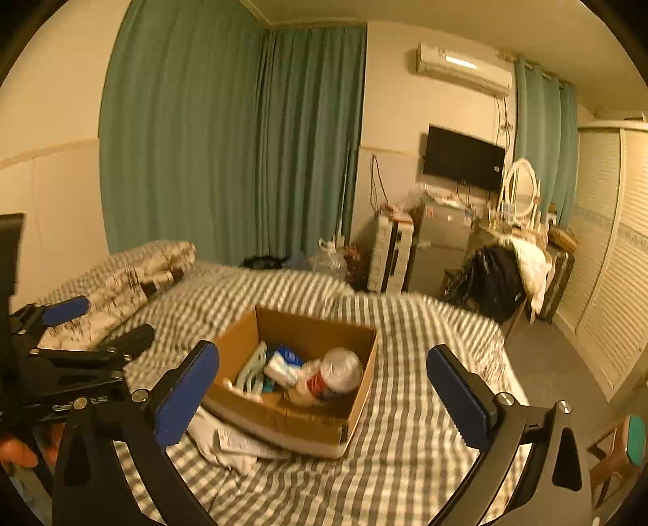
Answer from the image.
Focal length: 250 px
Report the point-to-point distance between the point at (455,184) and the point at (355,176).
[1] 0.88 metres
[2] 1.74 metres
[3] 0.23 metres
[4] 0.45 metres
1

Report the point-to-point distance between the point at (503,111) and the point at (376,276).
[1] 1.98 metres
[2] 3.08 metres
1

Report the point-to-point distance between the point at (446,447) and the point at (484,92).
[1] 2.52 metres
[2] 4.65 metres
1

